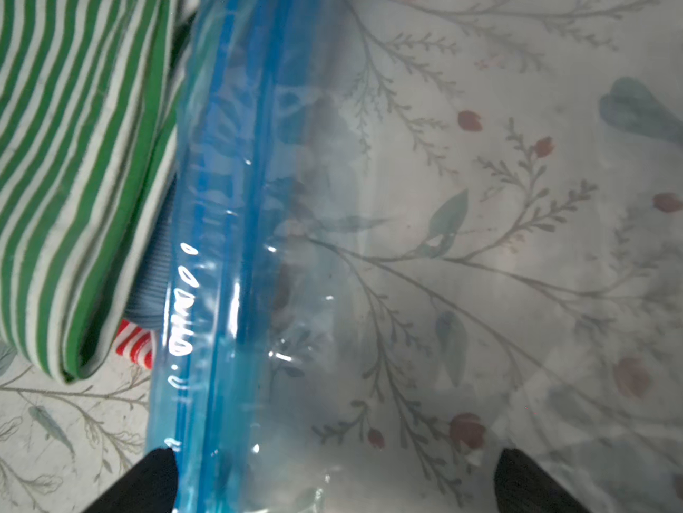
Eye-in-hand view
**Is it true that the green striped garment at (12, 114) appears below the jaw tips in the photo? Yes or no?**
No.

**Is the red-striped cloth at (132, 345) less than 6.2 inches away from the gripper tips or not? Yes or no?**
Yes.

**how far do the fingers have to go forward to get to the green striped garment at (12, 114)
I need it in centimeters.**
6.4 centimeters.

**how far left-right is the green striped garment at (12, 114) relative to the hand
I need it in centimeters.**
Left by 11.1 centimeters.

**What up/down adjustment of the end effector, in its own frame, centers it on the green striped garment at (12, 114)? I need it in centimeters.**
Up by 7.8 centimeters.

